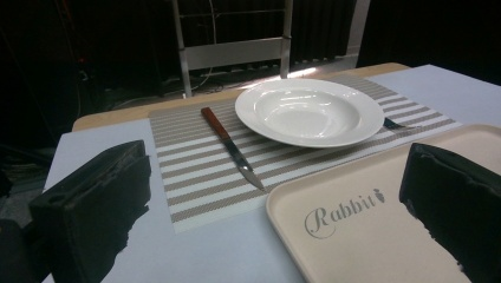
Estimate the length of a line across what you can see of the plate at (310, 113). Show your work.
Actual size ≈ 20.7 cm
Opposite edges: (236, 113), (383, 113)
Size in the image = 383 - 236 = 147 px
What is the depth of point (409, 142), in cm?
36.2
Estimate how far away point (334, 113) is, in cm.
41.4
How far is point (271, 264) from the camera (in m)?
0.22
